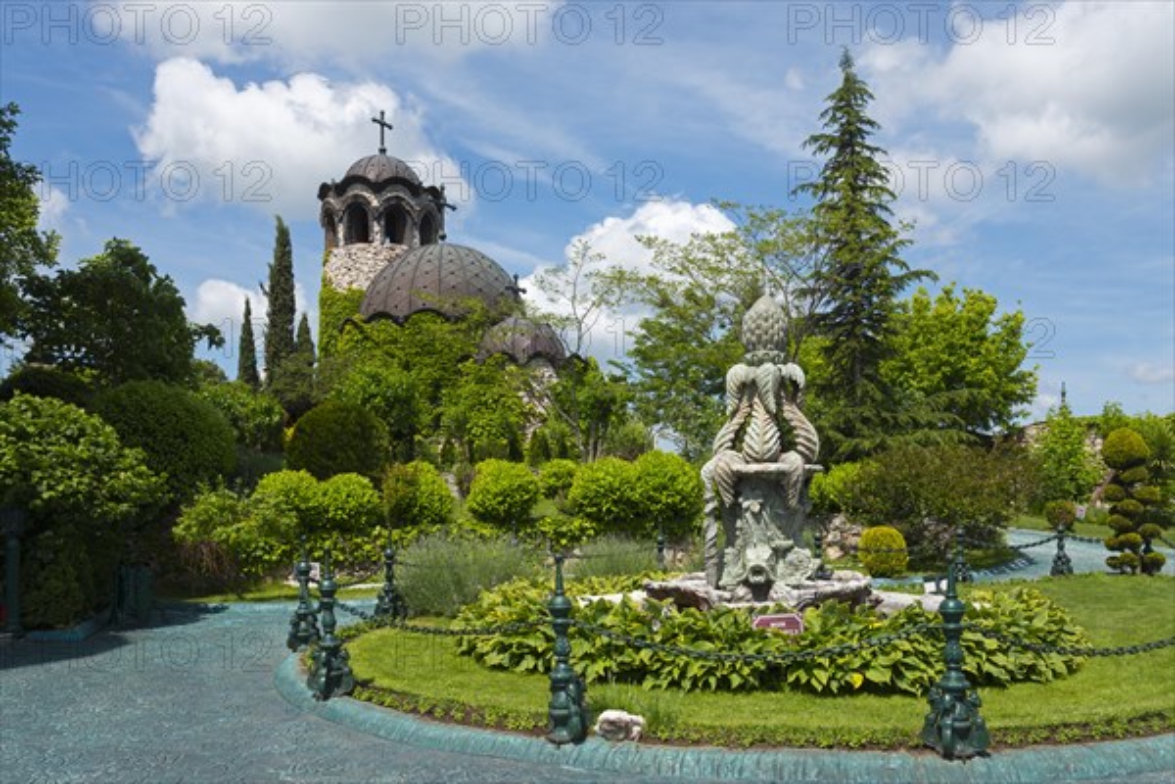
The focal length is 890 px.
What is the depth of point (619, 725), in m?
6.344
